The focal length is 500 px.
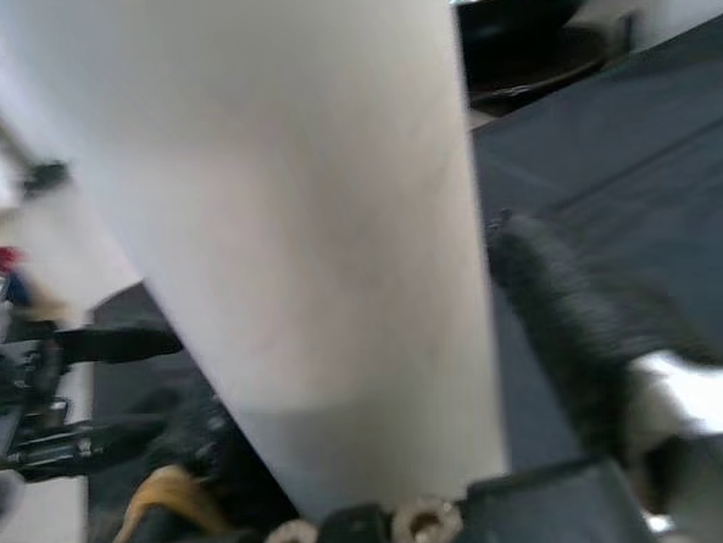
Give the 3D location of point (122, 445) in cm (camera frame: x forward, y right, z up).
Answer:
(23.1, -11.3, -8.2)

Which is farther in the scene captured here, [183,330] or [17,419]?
[17,419]

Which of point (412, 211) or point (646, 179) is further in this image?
point (646, 179)

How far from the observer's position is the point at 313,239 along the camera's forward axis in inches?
2.40

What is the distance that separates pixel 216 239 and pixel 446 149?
32 millimetres

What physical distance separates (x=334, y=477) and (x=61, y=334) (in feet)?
0.903

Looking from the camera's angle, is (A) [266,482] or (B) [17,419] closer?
(A) [266,482]

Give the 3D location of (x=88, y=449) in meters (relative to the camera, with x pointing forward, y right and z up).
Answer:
(0.227, -0.127, -0.083)

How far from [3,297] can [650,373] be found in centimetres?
31.9

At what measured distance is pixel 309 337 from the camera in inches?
2.41

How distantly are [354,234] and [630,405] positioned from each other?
1.70 inches

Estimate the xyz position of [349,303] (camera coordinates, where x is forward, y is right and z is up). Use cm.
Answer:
(6.2, -0.2, -0.4)

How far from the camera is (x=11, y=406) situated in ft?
0.782

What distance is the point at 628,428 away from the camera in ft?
0.218

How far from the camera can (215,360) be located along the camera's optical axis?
61 millimetres

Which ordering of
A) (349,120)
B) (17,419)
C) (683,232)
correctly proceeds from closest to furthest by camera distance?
(349,120), (17,419), (683,232)

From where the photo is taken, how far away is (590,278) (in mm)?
68

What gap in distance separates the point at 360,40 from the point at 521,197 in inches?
16.52

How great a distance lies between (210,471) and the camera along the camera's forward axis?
6.4 centimetres

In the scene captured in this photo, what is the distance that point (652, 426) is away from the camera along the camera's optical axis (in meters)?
0.064

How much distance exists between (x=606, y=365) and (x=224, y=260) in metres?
0.051

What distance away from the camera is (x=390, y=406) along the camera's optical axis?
6.2 cm

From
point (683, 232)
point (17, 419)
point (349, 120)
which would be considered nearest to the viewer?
point (349, 120)
